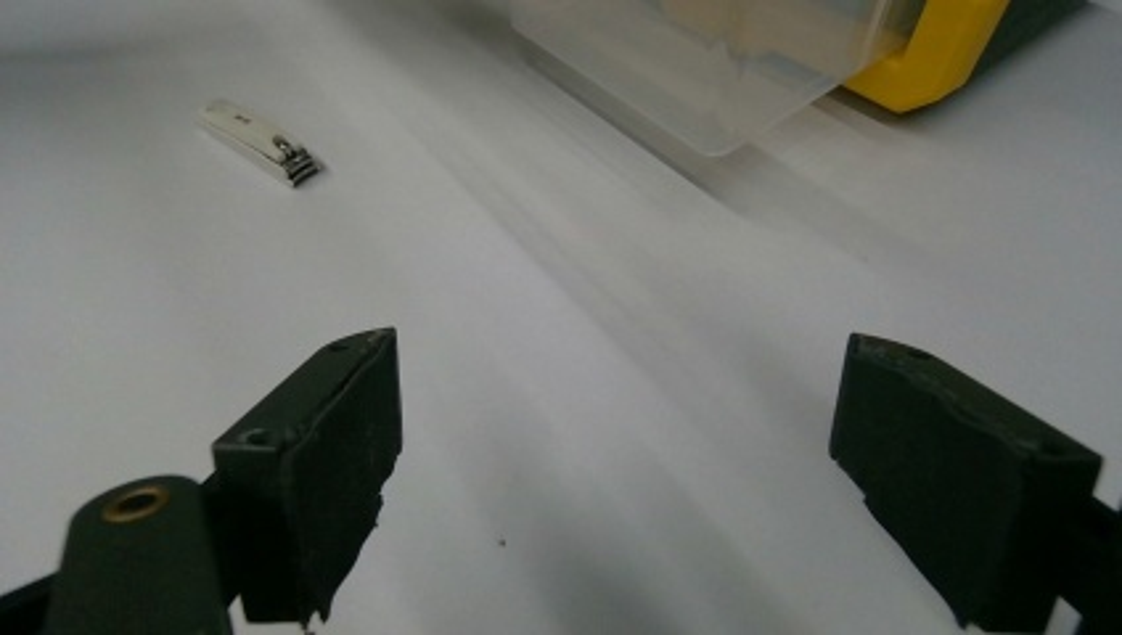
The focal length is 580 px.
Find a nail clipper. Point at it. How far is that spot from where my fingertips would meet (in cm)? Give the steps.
Where the fingertips would meet: pixel (605, 351), depth ≈ 11.2 cm
Nail clipper: pixel (263, 138), depth ≈ 22.0 cm
Ahead = object depth − fingertip depth = 22.0 − 11.2 = 10.8 cm
Right of the fingertips ≈ -12.3 cm
Down from the fingertips ≈ -7.5 cm
Straight-line distance = √(ahead² + right² + down²) = √(10.8² + (-12.3)² + (-7.5)²) = 18.0 cm
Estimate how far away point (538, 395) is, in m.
0.155
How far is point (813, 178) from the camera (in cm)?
19.7
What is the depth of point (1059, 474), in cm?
6.0
